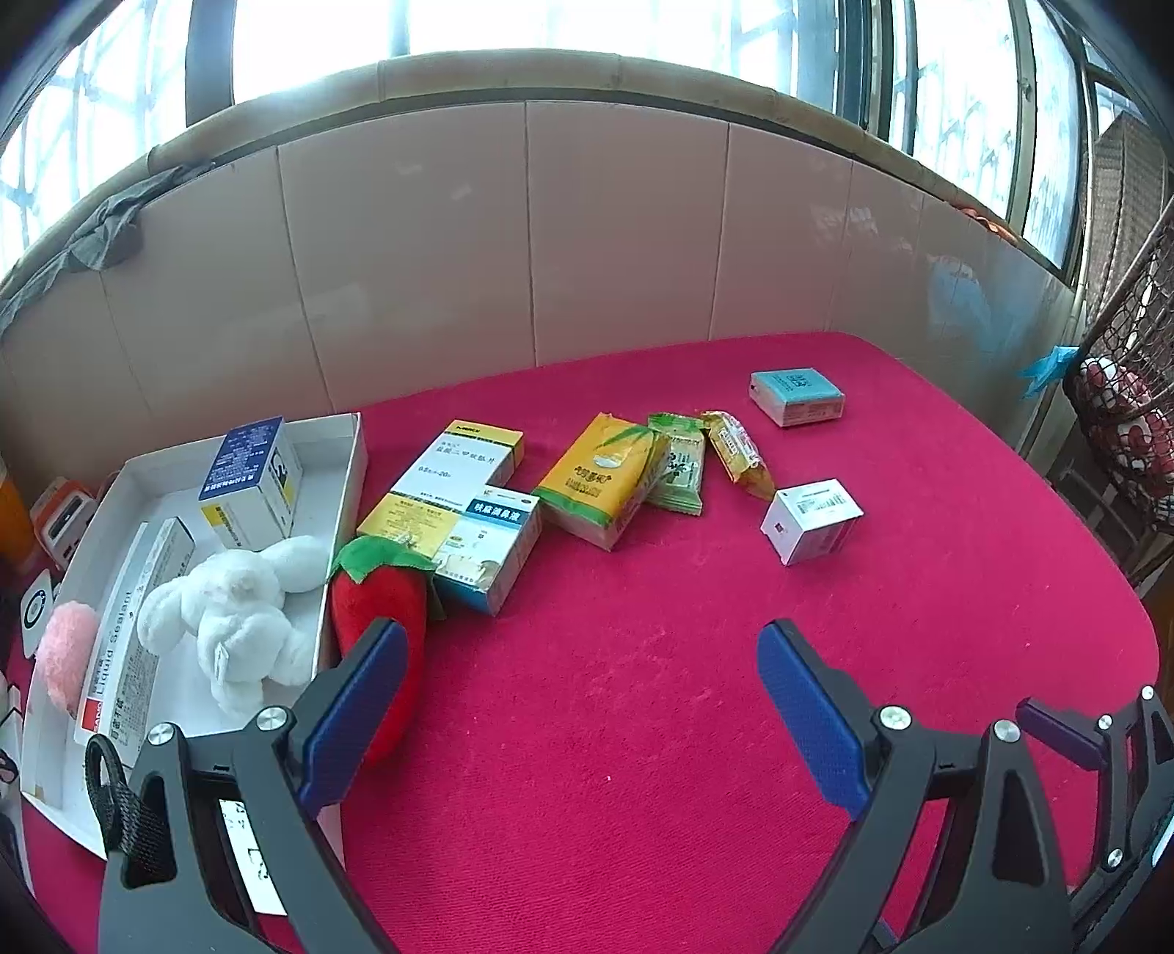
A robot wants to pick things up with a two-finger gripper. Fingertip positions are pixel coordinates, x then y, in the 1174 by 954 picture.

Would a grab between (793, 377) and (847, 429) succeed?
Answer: Yes

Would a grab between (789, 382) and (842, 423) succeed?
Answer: Yes

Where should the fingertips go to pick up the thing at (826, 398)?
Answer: [[745, 383], [830, 426]]

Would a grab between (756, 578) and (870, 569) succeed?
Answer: No

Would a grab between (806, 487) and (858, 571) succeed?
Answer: Yes

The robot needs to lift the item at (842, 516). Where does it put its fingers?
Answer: [[756, 501], [804, 579]]

